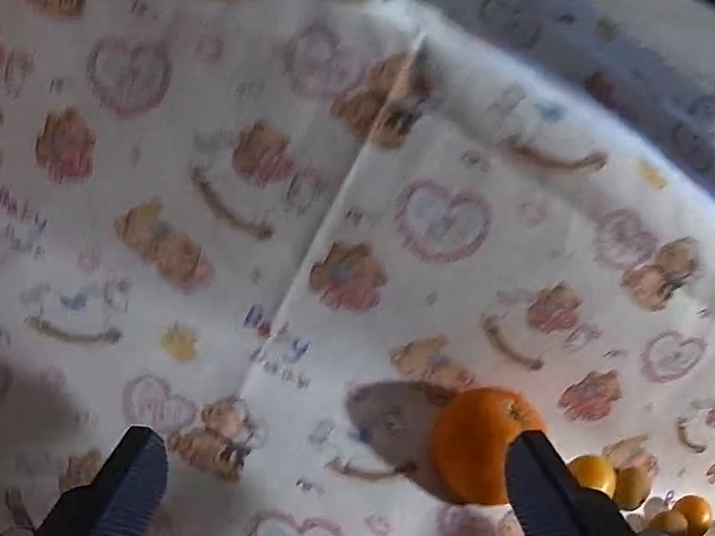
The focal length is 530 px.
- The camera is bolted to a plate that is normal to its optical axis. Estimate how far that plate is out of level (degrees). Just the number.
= 58
